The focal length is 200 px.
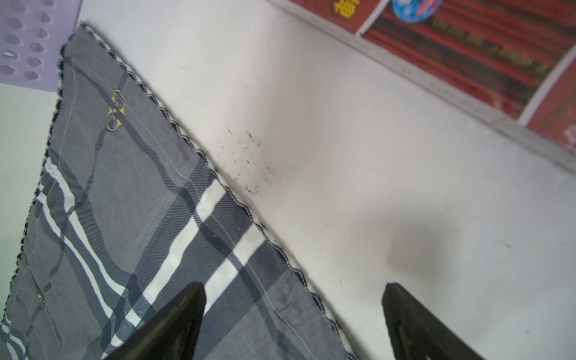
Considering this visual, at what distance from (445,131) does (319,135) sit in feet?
0.196

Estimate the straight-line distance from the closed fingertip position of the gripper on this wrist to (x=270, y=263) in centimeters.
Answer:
4.1

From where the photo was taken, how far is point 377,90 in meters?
0.104

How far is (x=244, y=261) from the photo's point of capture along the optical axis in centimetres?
14.3

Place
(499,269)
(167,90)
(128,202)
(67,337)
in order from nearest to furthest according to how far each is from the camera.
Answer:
(499,269), (167,90), (128,202), (67,337)

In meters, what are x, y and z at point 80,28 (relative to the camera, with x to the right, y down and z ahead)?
(-0.214, -0.146, 0.209)

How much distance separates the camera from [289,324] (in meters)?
0.133

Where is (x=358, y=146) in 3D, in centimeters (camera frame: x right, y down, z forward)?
(3.9, -1.7, 11.0)

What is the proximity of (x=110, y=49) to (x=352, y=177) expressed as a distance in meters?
0.247

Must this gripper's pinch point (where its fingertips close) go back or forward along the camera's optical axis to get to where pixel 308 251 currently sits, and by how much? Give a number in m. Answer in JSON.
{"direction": "forward", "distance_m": 0.029}

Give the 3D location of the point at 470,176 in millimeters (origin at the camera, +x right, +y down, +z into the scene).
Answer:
(84, -1, 92)

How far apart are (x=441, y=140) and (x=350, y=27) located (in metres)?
0.071

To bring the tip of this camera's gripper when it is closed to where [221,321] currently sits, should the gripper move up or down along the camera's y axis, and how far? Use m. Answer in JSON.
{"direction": "down", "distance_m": 0.053}

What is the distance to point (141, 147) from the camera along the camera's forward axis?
0.594 ft

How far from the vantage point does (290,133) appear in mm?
124

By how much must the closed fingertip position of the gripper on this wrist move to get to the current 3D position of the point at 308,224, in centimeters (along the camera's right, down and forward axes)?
(1.3, -2.5, 2.8)

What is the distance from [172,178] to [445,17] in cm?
19.5

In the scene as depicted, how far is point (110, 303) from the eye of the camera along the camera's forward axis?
217 mm

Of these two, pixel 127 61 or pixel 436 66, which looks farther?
pixel 127 61

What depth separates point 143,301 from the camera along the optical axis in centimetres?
19.4

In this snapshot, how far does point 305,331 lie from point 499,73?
0.160m

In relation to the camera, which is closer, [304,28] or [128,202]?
[304,28]

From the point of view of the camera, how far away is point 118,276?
0.681ft

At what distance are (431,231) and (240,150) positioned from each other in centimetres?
11.9

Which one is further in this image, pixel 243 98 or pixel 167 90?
pixel 167 90

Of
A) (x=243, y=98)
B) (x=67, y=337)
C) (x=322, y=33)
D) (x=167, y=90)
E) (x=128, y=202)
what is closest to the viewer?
(x=322, y=33)

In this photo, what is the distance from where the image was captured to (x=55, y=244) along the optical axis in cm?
26.0
